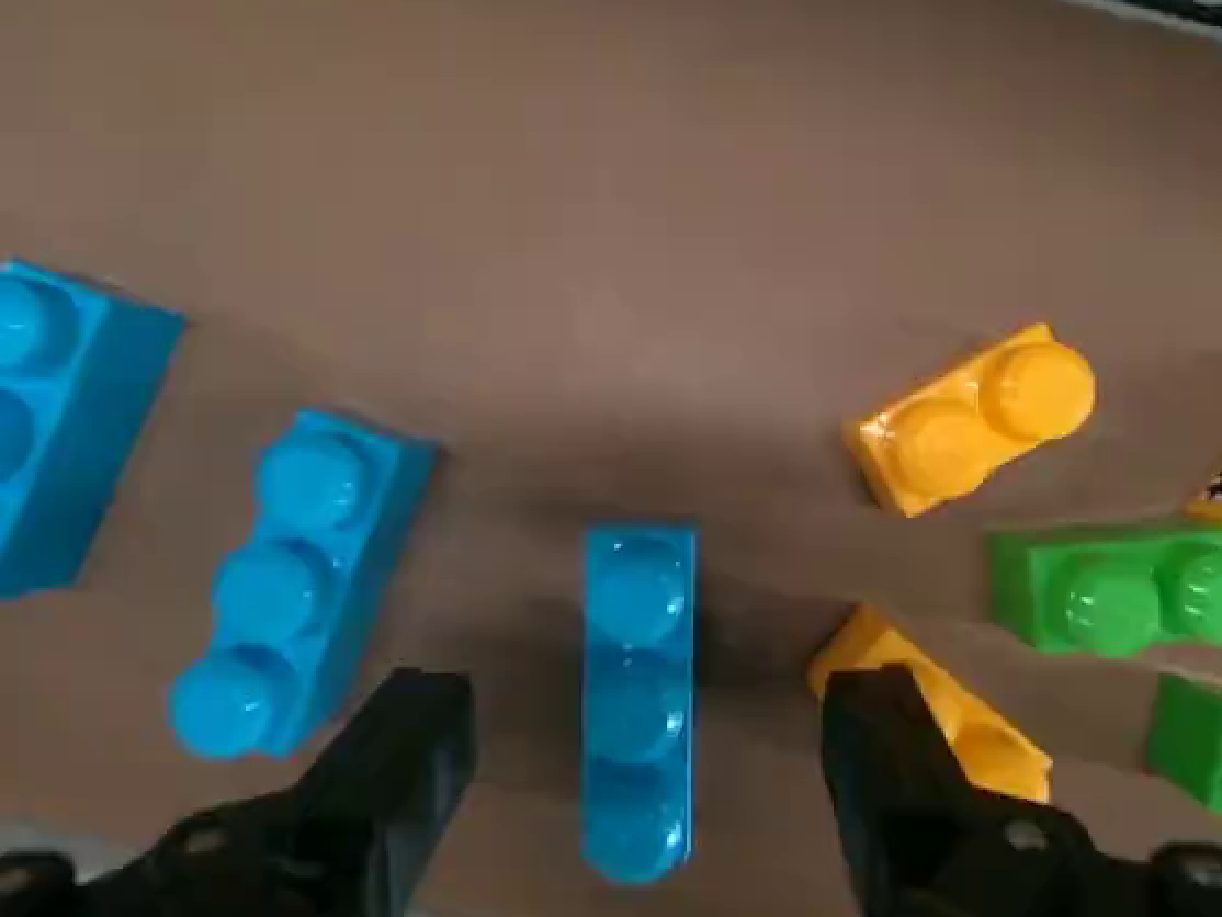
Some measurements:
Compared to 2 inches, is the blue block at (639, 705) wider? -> no
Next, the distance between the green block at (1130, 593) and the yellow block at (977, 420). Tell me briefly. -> ~2.4 inches
